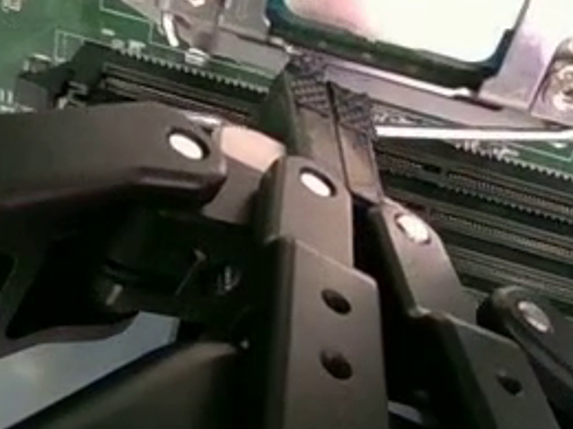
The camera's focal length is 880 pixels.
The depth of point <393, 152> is 17.7 centimetres.
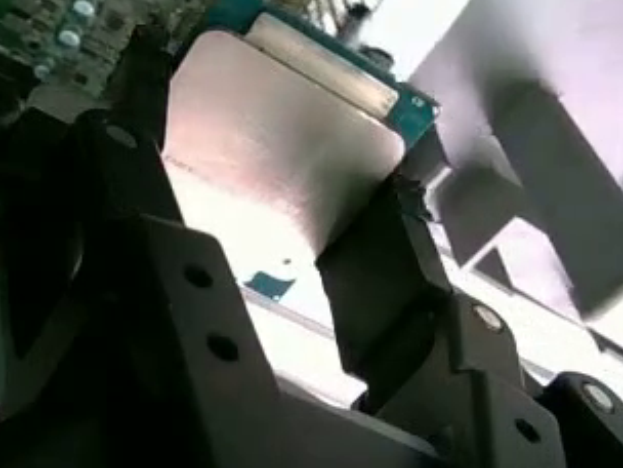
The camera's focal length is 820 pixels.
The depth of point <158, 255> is 8.4 centimetres.
